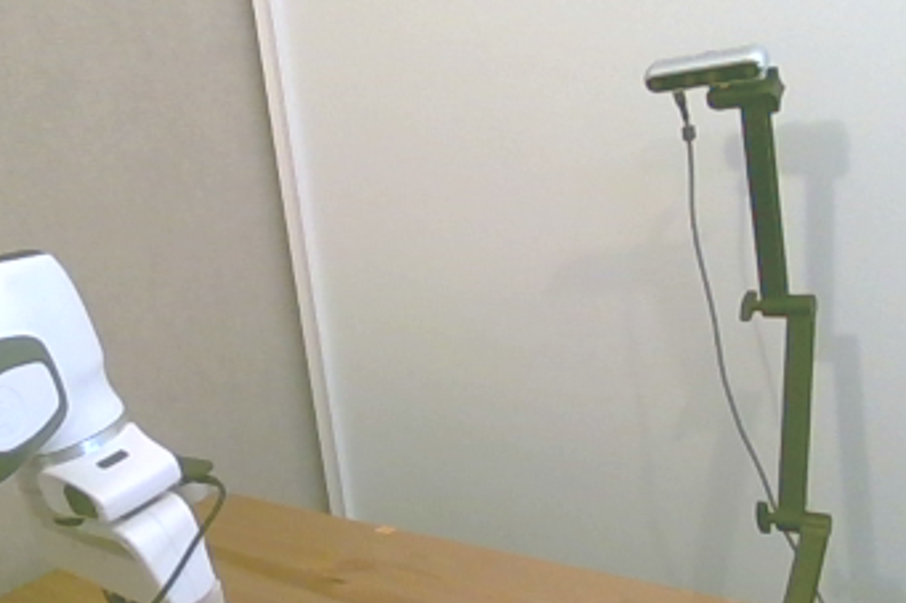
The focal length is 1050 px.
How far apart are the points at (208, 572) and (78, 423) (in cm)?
13.2
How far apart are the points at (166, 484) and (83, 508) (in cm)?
5.6
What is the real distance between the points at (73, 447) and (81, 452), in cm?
0.6
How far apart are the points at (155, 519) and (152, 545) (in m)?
0.018
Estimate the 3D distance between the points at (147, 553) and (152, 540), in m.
0.009
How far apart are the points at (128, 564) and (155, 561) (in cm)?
4.5
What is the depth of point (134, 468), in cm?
69.8
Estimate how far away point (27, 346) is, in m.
0.654
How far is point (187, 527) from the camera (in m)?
0.702
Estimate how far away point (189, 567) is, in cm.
70.1
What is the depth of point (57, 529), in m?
0.799
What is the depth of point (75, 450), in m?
0.706
